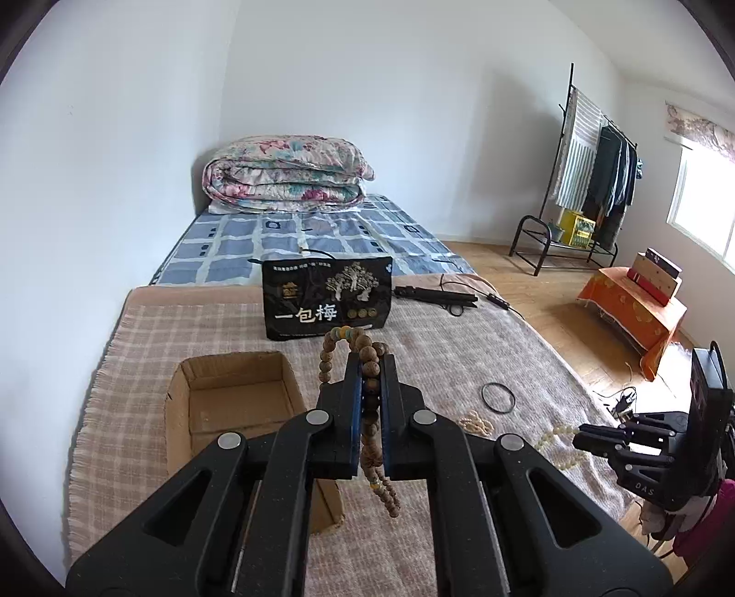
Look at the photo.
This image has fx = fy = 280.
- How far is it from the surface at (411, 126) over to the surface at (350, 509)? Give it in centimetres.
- 183 cm
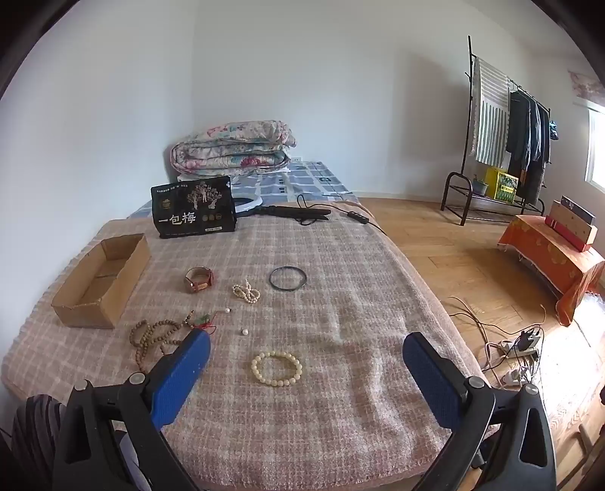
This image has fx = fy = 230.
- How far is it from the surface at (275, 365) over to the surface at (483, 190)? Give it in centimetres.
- 211 cm
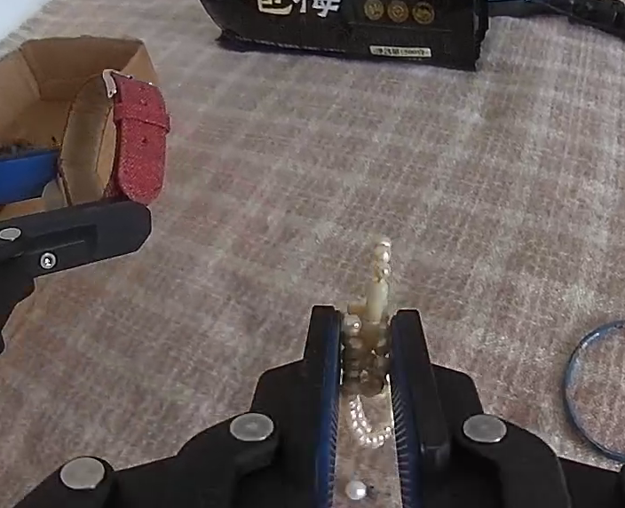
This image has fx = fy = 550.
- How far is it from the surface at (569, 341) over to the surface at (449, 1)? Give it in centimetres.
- 25 cm
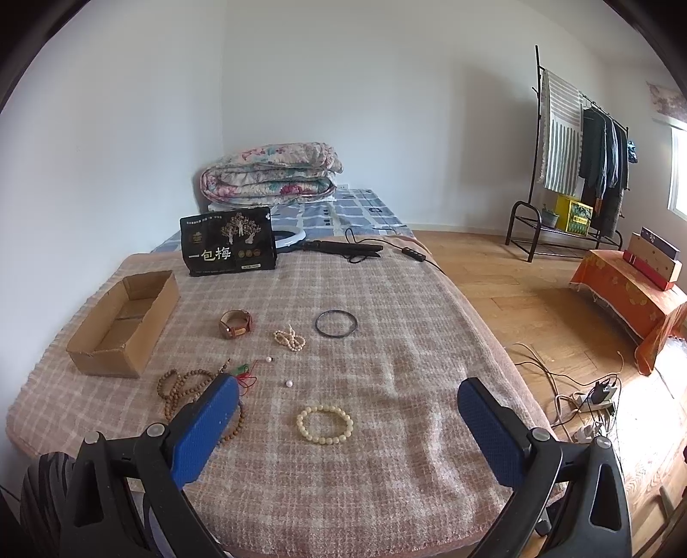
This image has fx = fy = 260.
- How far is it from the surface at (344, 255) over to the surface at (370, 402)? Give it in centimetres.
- 45 cm
